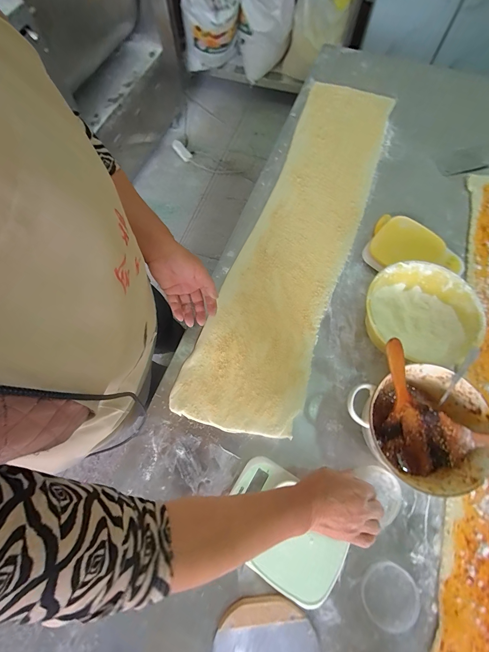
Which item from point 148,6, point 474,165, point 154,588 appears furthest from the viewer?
point 148,6

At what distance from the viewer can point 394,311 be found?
62.5 cm

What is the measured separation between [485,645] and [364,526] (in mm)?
255

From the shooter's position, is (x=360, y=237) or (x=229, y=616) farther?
(x=360, y=237)

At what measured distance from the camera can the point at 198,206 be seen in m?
1.73

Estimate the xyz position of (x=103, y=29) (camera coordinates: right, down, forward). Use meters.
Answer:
(-0.641, -1.347, 1.354)

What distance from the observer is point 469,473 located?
0.45m

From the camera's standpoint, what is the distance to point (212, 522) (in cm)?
33.4

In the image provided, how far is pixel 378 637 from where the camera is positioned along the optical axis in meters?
0.45

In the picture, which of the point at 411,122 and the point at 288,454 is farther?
the point at 411,122

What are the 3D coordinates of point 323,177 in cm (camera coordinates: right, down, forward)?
(20.2, -37.8, 76.1)

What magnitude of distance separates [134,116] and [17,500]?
75.06 inches

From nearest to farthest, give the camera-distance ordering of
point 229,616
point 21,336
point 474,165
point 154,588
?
point 21,336 < point 154,588 < point 229,616 < point 474,165

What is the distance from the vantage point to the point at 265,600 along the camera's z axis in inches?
17.86

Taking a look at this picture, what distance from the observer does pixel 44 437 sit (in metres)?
0.21

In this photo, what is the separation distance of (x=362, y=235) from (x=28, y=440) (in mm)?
732

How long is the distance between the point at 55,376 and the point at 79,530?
11.7cm

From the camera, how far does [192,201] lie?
1.74m

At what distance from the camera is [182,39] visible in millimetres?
1826

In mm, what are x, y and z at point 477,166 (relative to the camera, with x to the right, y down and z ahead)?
(615, -421, 789)

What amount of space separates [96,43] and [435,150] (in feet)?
5.12

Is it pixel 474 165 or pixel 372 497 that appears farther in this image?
pixel 474 165

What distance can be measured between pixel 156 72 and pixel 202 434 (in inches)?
82.27
